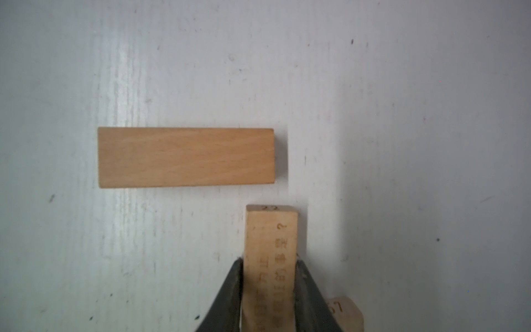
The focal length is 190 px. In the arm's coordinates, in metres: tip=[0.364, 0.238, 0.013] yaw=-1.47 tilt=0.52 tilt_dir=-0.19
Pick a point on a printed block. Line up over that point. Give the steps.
Printed block: pixel (270, 238)
Going straight down, the gripper lands at: (265, 271)
Offset right in the picture ≈ 0.001 m
Offset up in the picture ≈ 0.019 m
Picture right, in the arm's axes = (cos(yaw), sin(yaw)) = (cos(-1.47), sin(-1.47)) = (0.101, -0.995)
Picture up, in the arm's axes = (-sin(yaw), cos(yaw)) = (0.995, 0.101)
Move = offset right × picture right + offset up × picture up = 0.001 × (0.101, -0.995) + 0.019 × (0.995, 0.101) = (0.019, 0.001) m
Target = tip + move = (0.364, 0.238) + (0.019, 0.001) = (0.383, 0.239) m
Length of the move = √(0.019² + 0.001²) = 0.019 m
Already lined up (within 0.02 m)? 0.019 < 0.02, so yes
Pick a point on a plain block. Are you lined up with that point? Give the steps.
Plain block: pixel (185, 157)
Going straight down, the gripper lands at: (265, 271)
Offset right in the picture ≈ -0.038 m
Offset up in the picture ≈ 0.054 m
Picture right, in the arm's axes = (cos(yaw), sin(yaw)) = (cos(-1.47), sin(-1.47)) = (0.101, -0.995)
Picture up, in the arm's axes = (-sin(yaw), cos(yaw)) = (0.995, 0.101)
Move = offset right × picture right + offset up × picture up = -0.038 × (0.101, -0.995) + 0.054 × (0.995, 0.101) = (0.050, 0.043) m
Target = tip + move = (0.364, 0.238) + (0.050, 0.043) = (0.414, 0.281) m
Length of the move = √(0.050² + 0.043²) = 0.066 m
Lined up (within 0.02 m)? 0.066 ≥ 0.02, so no
